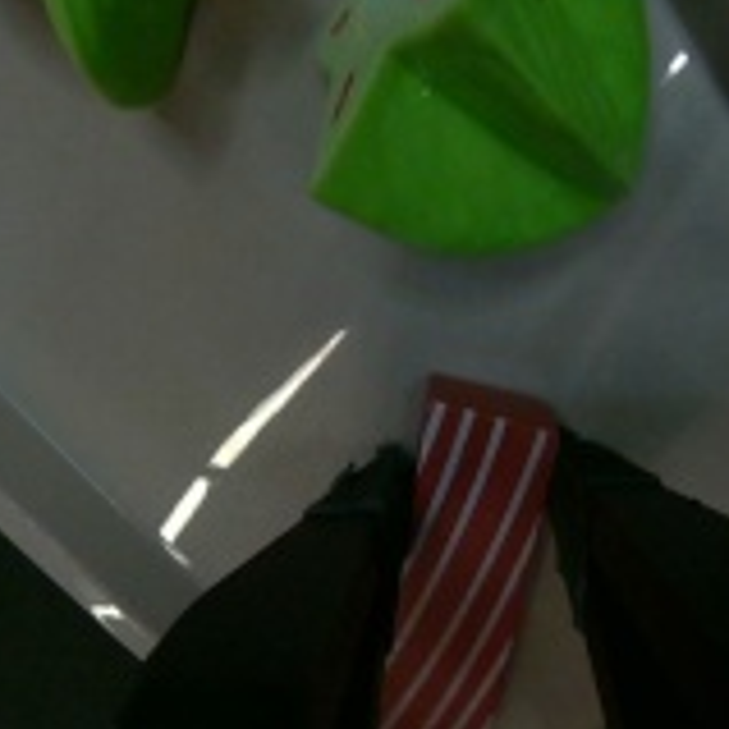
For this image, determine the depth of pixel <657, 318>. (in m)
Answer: 0.134
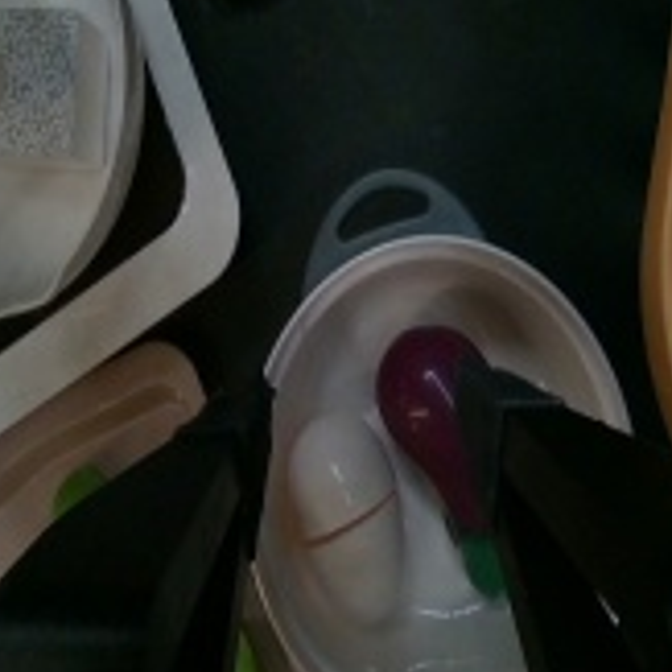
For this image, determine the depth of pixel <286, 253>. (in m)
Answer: 0.266
